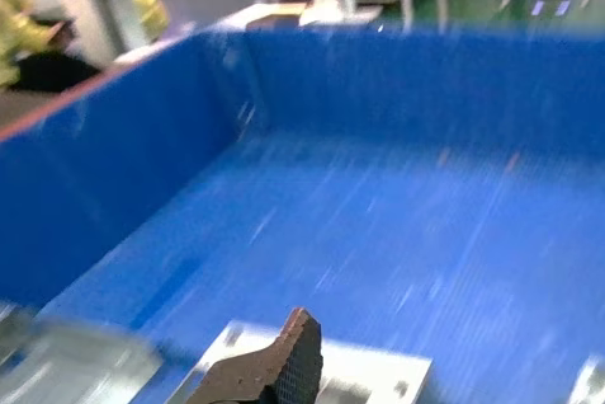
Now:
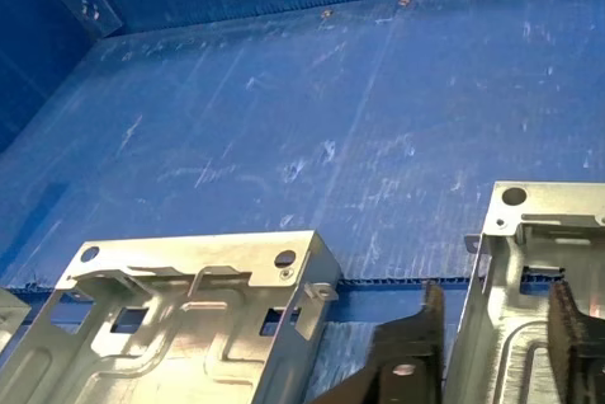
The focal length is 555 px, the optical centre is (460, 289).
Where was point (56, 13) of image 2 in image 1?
[219, 110]
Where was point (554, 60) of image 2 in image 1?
out of view
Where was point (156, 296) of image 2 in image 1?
hidden
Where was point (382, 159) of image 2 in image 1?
[481, 304]
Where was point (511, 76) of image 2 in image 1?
[599, 255]
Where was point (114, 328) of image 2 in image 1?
out of view
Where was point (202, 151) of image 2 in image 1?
[324, 258]
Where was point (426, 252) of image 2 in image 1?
[513, 398]
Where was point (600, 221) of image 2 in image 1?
out of view
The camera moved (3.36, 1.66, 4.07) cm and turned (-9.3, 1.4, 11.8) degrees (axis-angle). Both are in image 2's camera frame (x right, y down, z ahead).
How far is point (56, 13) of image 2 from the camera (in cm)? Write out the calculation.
Same point in image 1: (219, 110)
Lens distortion: small
Without the rotation = (219, 110) rotated by (9.3, -1.4, -11.8) degrees = (144, 62)
Parallax in x = 144 - 56 = 88 px
Pixels from centre = 144 - 460 = -316 px
Depth = (focal length · move right - pixels from centre · move ahead) / parallax = (555 · 3.36 - (-316) · 4.07) / 88 = (1864.8 - (-1286.12)) / 88 = 3150.92 / 88 = 35.8 cm
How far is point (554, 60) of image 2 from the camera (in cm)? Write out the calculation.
Same point in image 1: out of view, so can't triangulate
Depth by eye ≈ 25.1 cm
